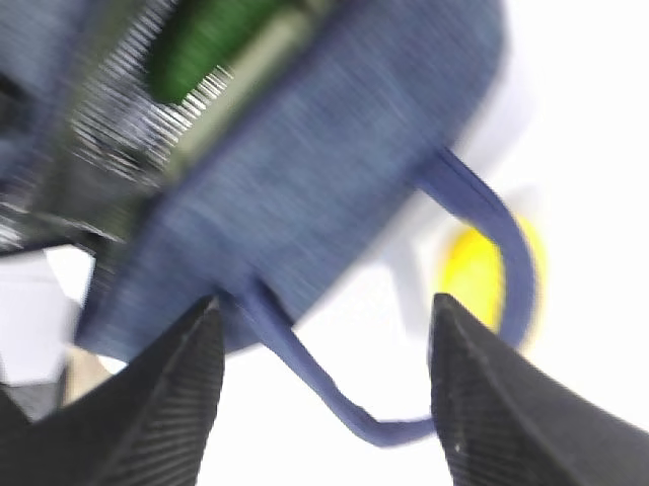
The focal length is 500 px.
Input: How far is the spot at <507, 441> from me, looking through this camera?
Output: 2.8 in
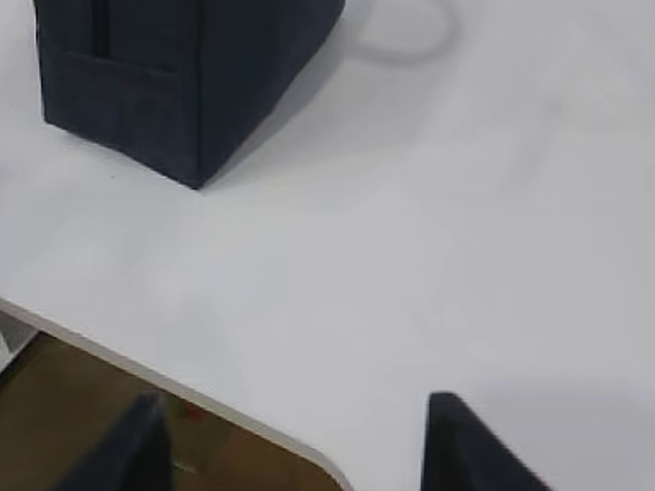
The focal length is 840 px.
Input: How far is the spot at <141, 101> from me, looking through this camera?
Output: 20.1 in
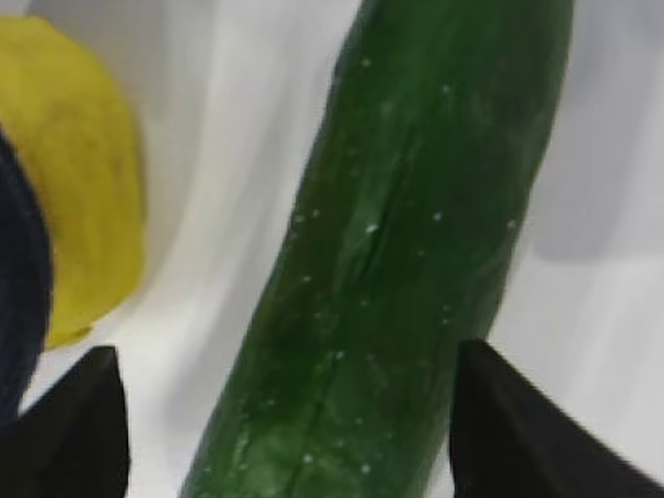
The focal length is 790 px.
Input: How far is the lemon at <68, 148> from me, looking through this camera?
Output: 7.2 in
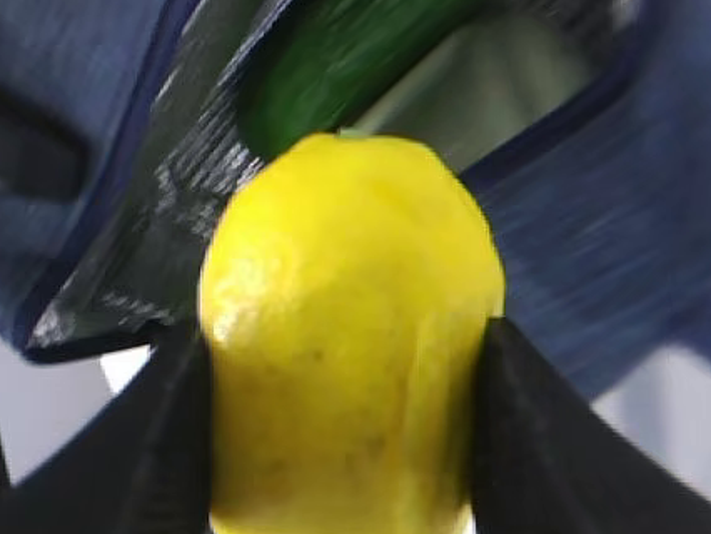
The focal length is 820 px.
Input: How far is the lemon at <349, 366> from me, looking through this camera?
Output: 4.2 in
